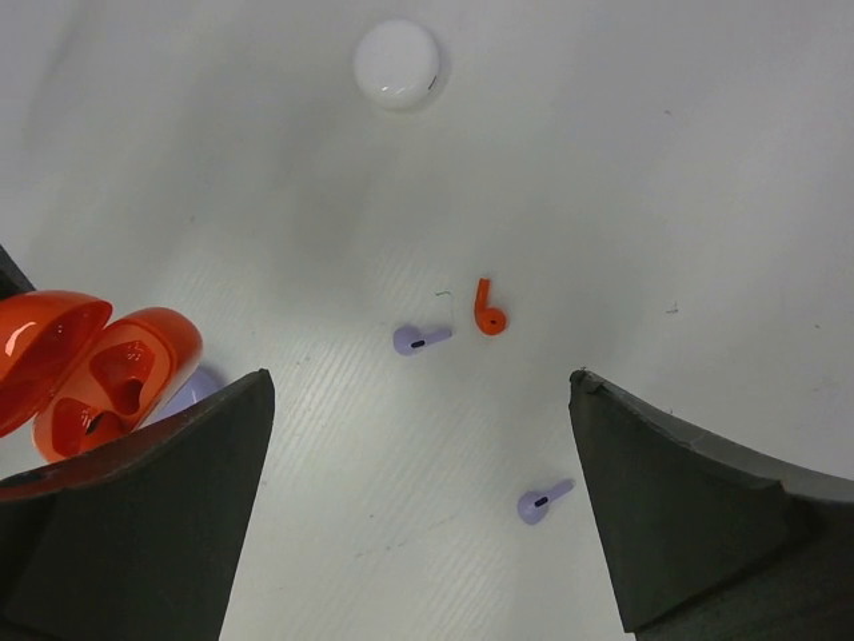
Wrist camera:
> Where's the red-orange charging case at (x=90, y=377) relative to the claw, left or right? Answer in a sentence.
To center on the red-orange charging case, the arm must translate left.
